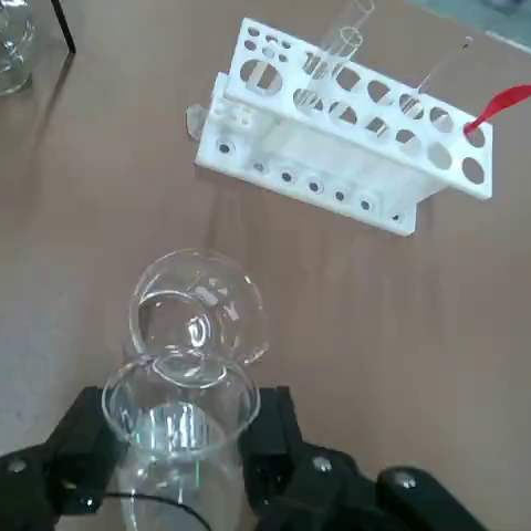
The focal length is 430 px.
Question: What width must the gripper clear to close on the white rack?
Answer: Around 0.120 metres

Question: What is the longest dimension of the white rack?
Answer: Around 0.247 metres

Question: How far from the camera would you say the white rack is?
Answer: Around 0.370 metres

